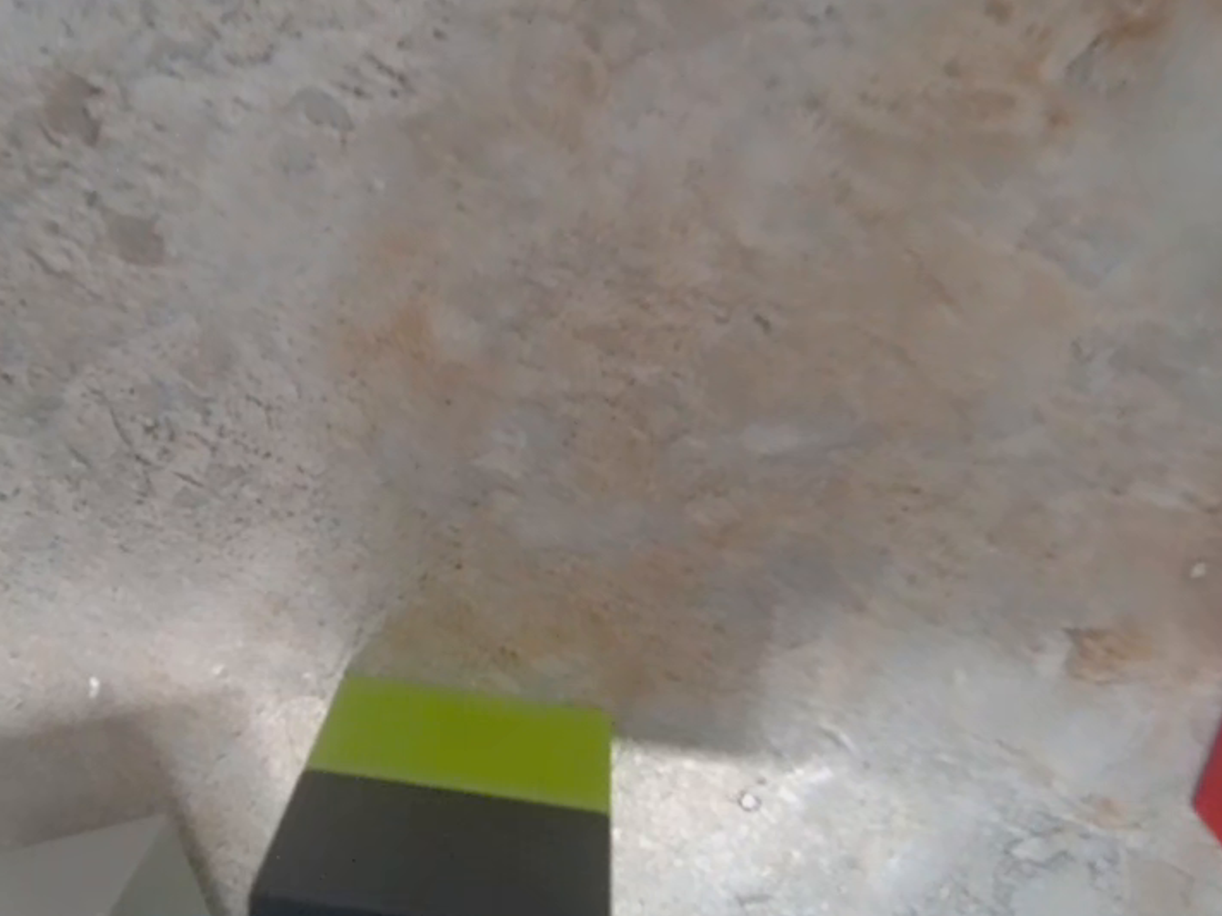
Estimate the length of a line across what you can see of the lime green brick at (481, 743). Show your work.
Physical size ≈ 3.2 cm
Edges: (326, 721), (610, 762)
Size in pixels = √((610 − 326)² + (762 − 721)²) = 287 px
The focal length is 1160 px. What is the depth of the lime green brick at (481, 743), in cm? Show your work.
Depth = focal length × physical size ÷ size in pixels = 1160 × 3.2 ÷ 287 = 12.9 cm
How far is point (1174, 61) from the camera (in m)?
0.111
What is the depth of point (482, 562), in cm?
13.4
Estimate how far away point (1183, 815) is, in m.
0.134
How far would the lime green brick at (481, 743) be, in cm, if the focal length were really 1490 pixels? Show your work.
Depth = focal length × physical size ÷ size in pixels = 1490 × 3.2 ÷ 287 = 16.6 cm
